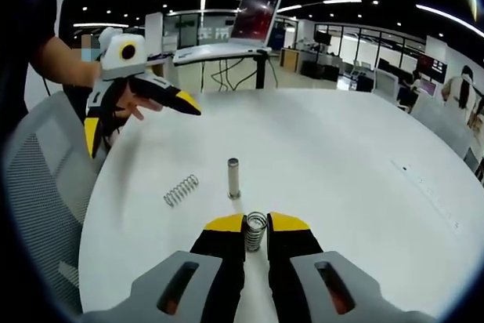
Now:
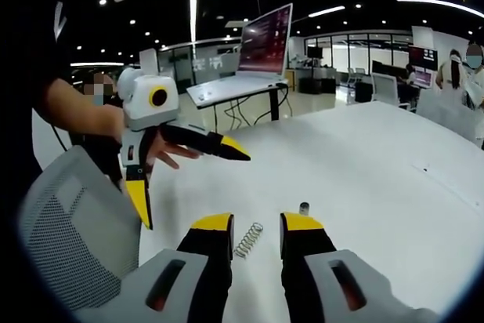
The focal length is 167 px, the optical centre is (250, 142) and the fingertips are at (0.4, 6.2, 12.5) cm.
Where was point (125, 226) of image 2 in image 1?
[88, 166]
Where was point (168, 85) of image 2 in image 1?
[137, 41]
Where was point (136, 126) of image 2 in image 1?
[106, 76]
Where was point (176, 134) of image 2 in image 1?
[141, 86]
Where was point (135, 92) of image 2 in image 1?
[109, 47]
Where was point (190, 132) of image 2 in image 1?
[153, 85]
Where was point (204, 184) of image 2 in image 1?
[169, 138]
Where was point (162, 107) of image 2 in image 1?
[130, 61]
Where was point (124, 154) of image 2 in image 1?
[91, 98]
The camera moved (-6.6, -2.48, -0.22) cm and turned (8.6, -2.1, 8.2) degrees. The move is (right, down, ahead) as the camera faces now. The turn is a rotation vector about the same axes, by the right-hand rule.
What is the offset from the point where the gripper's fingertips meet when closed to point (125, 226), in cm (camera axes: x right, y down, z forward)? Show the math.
Same point in image 1: (88, 166)
Lens distortion: too large to triangulate
Depth ~ 18.4 cm
Right of the camera ~ -20.1 cm
Down from the camera ~ 13.5 cm
Offset = (right, down, depth) - fingertips = (-20.1, 13.5, 18.4) - (0.4, 6.2, 12.5) = (-20.5, 7.3, 5.9) cm
Between the fingers? no
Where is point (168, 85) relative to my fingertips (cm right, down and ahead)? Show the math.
Same point in image 1: (137, 41)
Lens distortion: too large to triangulate
Depth ~ 18.6 cm
Right of the camera ~ -10.5 cm
Down from the camera ~ -7.2 cm
Offset = (right, down, depth) - fingertips = (-10.5, -7.2, 18.6) - (0.4, 6.2, 12.5) = (-10.9, -13.4, 6.1) cm
Between the fingers? no
